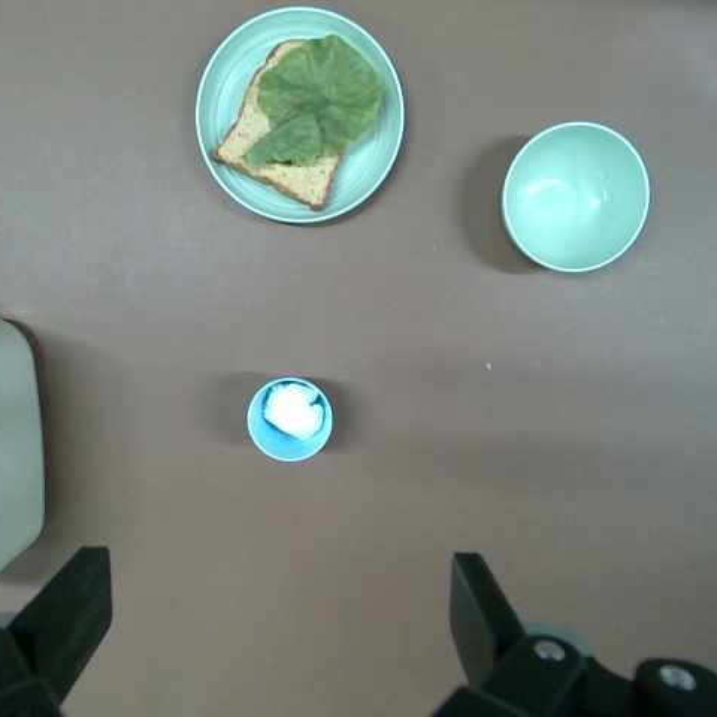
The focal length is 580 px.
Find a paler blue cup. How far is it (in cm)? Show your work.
Location: (275, 444)
Endpoints: (247, 419), (332, 419)
Span in pixels = 332 - 247 = 85 px
Real span: about 8.2 cm
Distance = focal length * real span / span in pixels = 580 * 8.2 / 85 = 56.0 cm
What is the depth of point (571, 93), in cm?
56.7
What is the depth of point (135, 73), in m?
0.57
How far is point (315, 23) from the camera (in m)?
0.55
